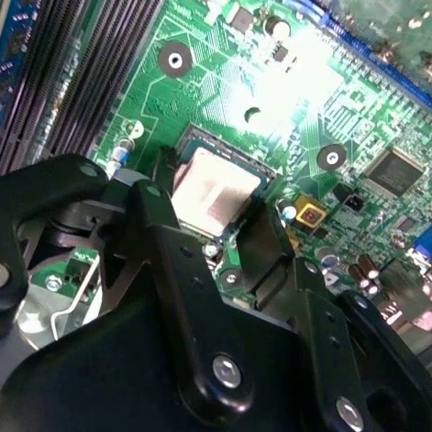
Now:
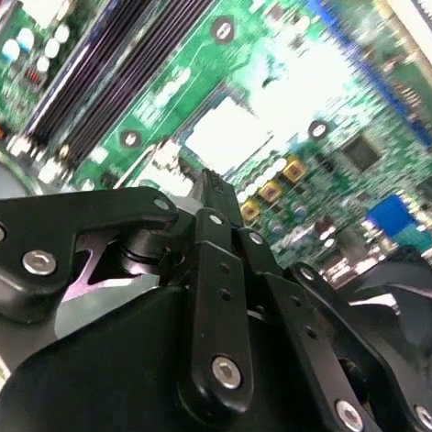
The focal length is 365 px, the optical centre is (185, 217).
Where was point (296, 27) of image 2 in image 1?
[274, 34]
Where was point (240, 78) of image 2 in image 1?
[214, 115]
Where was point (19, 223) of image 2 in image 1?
on the gripper
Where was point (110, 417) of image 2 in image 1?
on the gripper
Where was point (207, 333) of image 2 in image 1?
on the gripper
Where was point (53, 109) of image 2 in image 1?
out of view
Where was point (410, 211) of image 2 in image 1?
out of view
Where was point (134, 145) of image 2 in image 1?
hidden
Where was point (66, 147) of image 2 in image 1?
hidden
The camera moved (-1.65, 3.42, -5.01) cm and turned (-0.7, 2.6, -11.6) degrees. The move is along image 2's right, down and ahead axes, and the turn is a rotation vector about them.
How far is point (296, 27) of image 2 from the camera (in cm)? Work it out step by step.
Match in image 1: (274, 34)
Lens distortion: small
Corrected for the turn = (274, 34) rotated by (0.7, -2.6, 11.6) degrees = (292, 51)
Parallax in y = 51 - 27 = 24 px
Pixels from centre = 51 - 217 = -166 px
Depth = (focal length * move down - pixels from centre * move ahead) / parallax = (365 * 3.42 - (-166) * (-5.01)) / 24 = (1248.3 - 831.66) / 24 = 416.64 / 24 = 17.4 cm
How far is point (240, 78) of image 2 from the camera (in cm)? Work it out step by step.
Match in image 1: (214, 115)
Lens distortion: small
Corrected for the turn = (214, 115) rotated by (0.7, -2.6, 11.6) degrees = (218, 117)
Parallax in y = 117 - 78 = 39 px
Pixels from centre = 117 - 217 = -100 px
Depth = (focal length * move down - pixels from centre * move ahead) / parallax = (365 * 3.42 - (-100) * (-5.01)) / 39 = (1248.3 - 501) / 39 = 747.3 / 39 = 19.2 cm
